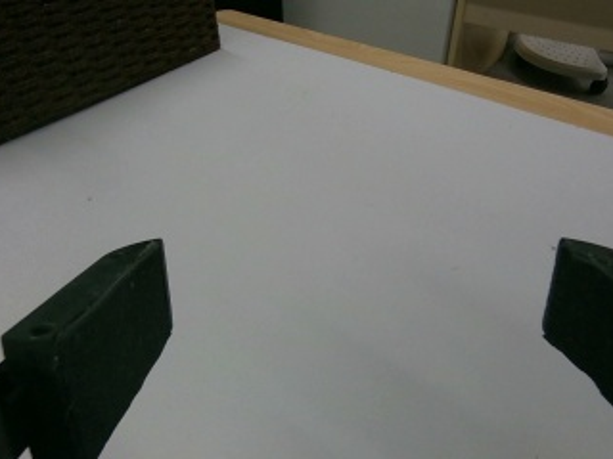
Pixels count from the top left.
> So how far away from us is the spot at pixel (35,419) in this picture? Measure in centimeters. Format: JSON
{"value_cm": 6.3}
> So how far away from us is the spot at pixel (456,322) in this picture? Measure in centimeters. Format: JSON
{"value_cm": 23.4}
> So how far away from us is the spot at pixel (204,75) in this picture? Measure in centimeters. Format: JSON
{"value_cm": 48.7}
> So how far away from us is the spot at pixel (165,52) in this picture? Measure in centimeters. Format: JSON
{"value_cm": 48.5}
